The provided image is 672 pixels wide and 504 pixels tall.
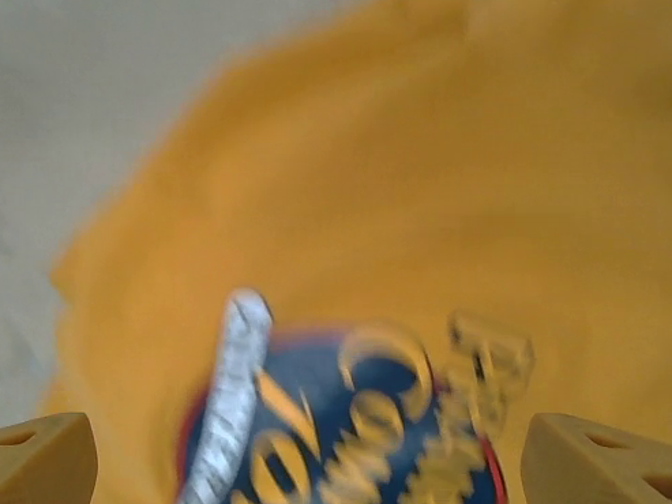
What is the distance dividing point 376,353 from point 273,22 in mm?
233

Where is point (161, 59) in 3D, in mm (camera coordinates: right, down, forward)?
(-126, -139, 379)

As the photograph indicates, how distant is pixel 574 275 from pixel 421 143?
0.096 m

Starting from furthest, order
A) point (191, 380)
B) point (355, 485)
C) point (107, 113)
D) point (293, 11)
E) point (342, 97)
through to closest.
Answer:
point (107, 113) → point (293, 11) → point (342, 97) → point (191, 380) → point (355, 485)

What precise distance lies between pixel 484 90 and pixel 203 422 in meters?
0.213

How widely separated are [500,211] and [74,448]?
218 mm

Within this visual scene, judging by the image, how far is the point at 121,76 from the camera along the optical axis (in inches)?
15.40

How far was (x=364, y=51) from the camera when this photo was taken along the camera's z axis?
0.297 meters

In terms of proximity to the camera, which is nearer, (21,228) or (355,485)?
(355,485)

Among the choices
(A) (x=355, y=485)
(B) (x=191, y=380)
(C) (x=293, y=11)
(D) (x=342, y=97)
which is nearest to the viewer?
(A) (x=355, y=485)

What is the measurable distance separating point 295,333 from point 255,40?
0.687 ft

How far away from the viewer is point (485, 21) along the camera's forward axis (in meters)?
0.277

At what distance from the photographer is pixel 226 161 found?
0.930 feet

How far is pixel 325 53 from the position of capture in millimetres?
299

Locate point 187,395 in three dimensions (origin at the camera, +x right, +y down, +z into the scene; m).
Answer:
(-0.072, 0.069, 0.255)

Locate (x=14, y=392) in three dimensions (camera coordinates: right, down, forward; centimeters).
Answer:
(-23.5, 10.3, 37.8)

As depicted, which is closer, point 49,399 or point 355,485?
point 355,485

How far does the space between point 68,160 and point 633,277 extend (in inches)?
14.85

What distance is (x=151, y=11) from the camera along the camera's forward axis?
1.284ft

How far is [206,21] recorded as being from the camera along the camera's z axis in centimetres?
36.8

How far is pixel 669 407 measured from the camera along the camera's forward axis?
22.2 centimetres

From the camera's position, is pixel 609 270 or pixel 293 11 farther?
pixel 293 11

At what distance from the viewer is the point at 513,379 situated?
0.735 ft
